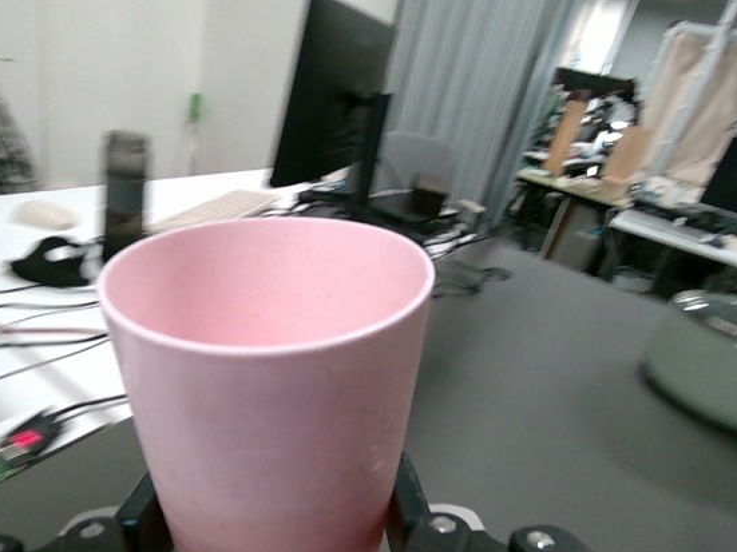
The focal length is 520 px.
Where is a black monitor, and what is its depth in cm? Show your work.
Pixel: (337, 103)
Endpoints: (321, 176), (357, 10)
Span in pixels = √((357 - 321)² + (176 - 10)²) = 170 px
True span ≈ 30.8 cm
Depth = focal length × true span / span in pixels = 520 × 30.8 / 170 = 94.2 cm
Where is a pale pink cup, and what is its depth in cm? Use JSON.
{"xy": [266, 334], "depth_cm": 14.9}
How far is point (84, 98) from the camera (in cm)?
215.0
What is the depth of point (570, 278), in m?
1.273
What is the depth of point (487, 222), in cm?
141.2
